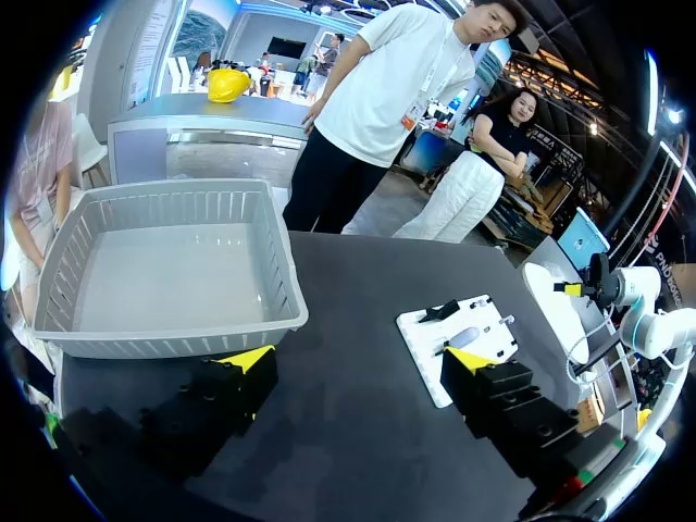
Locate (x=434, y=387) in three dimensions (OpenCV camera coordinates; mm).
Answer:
(102, 164, 266)

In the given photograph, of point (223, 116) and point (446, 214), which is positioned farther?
point (446, 214)

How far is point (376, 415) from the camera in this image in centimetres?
21.7

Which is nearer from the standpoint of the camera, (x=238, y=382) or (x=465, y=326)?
(x=238, y=382)

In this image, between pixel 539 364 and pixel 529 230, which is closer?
pixel 539 364

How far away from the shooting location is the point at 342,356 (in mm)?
254

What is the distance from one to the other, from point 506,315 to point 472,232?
2.417m

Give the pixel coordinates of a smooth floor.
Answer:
[164, 327]

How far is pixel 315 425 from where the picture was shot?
0.621ft

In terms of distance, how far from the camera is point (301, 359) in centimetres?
23.1

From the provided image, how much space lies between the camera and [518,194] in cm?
258.1

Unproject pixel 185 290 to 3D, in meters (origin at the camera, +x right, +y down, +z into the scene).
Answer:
(-0.208, 0.030, 0.217)

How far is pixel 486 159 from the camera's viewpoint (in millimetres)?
1001

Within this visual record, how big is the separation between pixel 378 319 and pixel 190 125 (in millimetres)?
984

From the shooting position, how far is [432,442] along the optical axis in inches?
8.36

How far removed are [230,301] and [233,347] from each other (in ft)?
0.239

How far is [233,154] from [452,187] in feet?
6.659

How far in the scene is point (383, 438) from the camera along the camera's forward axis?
0.200 m
